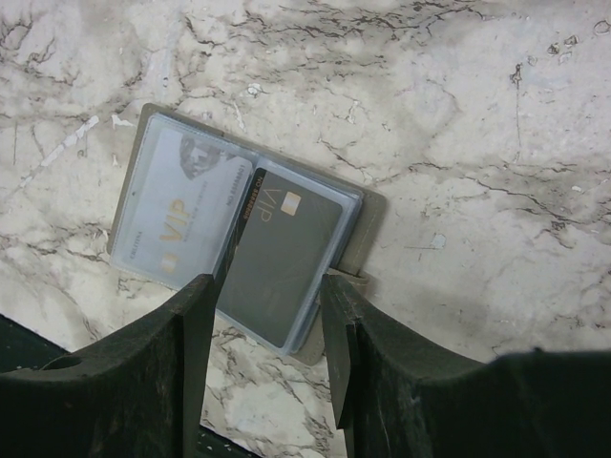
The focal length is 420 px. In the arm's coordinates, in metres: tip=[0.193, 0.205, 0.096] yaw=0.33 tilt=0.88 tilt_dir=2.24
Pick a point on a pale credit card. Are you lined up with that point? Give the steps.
Pale credit card: at (187, 195)
Going straight down, the gripper lands at: (322, 259)
Offset right in the picture ≈ -0.079 m
Offset up in the picture ≈ 0.034 m
Picture right, in the arm's axes = (cos(yaw), sin(yaw)) = (cos(0.33), sin(0.33)) = (0.946, 0.324)
Picture up, in the arm's axes = (-sin(yaw), cos(yaw)) = (-0.324, 0.946)
Move = offset right × picture right + offset up × picture up = -0.079 × (0.946, 0.324) + 0.034 × (-0.324, 0.946) = (-0.086, 0.007) m
Target = tip + move = (0.193, 0.205) + (-0.086, 0.007) = (0.107, 0.212) m
Length of the move = √((-0.086)² + 0.007²) = 0.086 m
Lined up (within 0.02 m)? 0.086 ≥ 0.02, so no
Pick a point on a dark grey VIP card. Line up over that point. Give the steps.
Dark grey VIP card: at (288, 217)
Going straight down, the gripper lands at: (322, 259)
Offset right in the picture ≈ -0.018 m
Offset up in the picture ≈ 0.022 m
Picture right, in the arm's axes = (cos(yaw), sin(yaw)) = (cos(0.33), sin(0.33)) = (0.946, 0.324)
Picture up, in the arm's axes = (-sin(yaw), cos(yaw)) = (-0.324, 0.946)
Move = offset right × picture right + offset up × picture up = -0.018 × (0.946, 0.324) + 0.022 × (-0.324, 0.946) = (-0.024, 0.015) m
Target = tip + move = (0.193, 0.205) + (-0.024, 0.015) = (0.169, 0.220) m
Length of the move = √((-0.024)² + 0.015²) = 0.028 m
Lined up before the move (within 0.02 m)? 0.028 ≥ 0.02, so no
